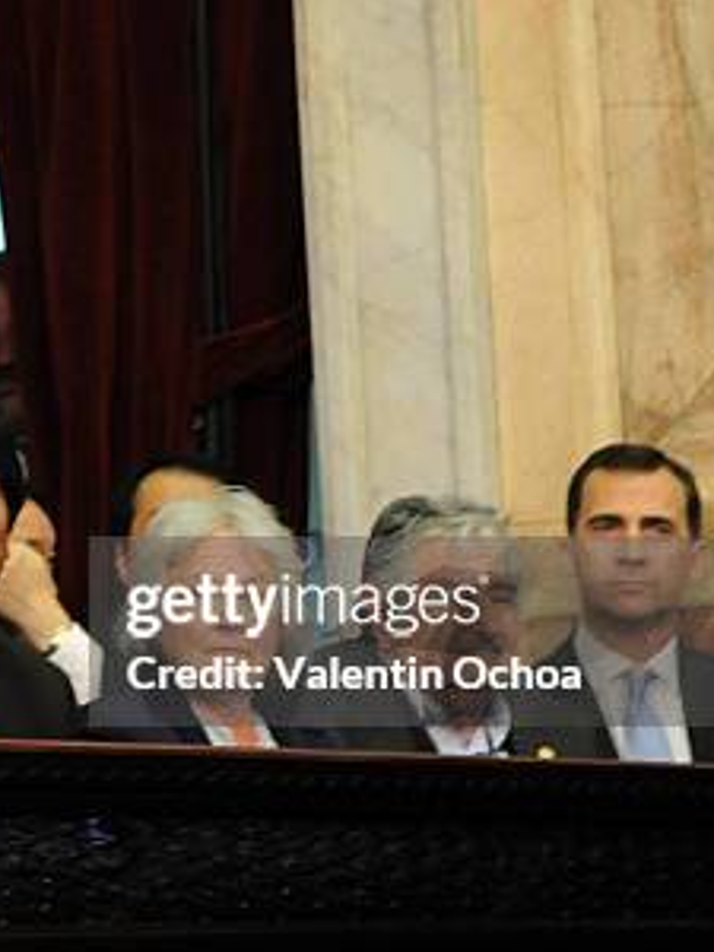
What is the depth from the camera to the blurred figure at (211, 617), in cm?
441.4
